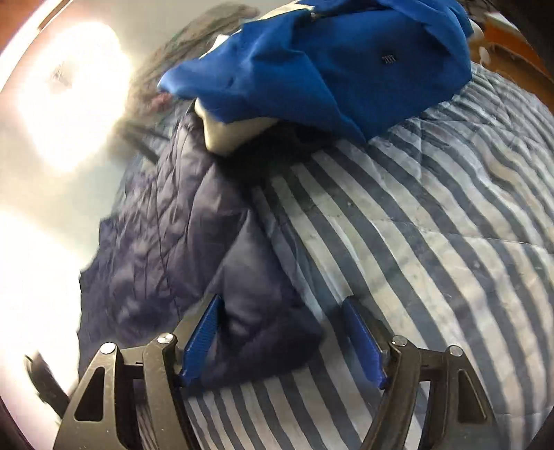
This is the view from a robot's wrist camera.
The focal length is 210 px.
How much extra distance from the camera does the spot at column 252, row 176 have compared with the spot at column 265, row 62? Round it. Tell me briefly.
Looks like 8 cm.
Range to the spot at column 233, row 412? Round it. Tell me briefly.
11 cm from the camera.
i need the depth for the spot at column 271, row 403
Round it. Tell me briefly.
10 cm.
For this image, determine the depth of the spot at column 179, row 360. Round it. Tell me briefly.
6 cm from the camera.
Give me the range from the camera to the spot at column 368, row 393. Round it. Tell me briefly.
8 cm or so.
